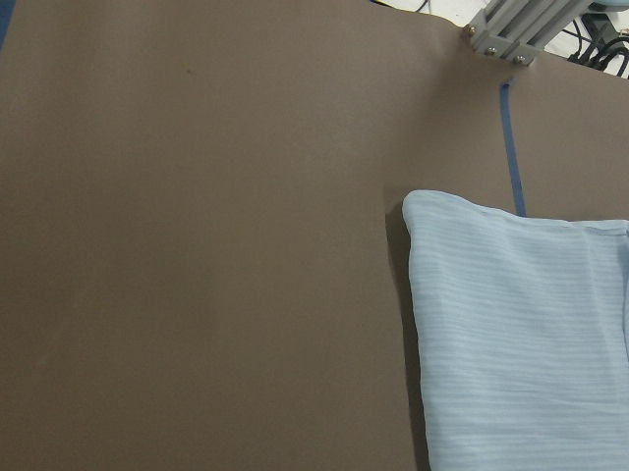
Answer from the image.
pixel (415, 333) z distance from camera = 31.2 cm
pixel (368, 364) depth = 29.4 cm
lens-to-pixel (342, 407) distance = 28.0 cm
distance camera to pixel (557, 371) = 33.6 cm
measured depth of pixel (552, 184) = 40.3 cm
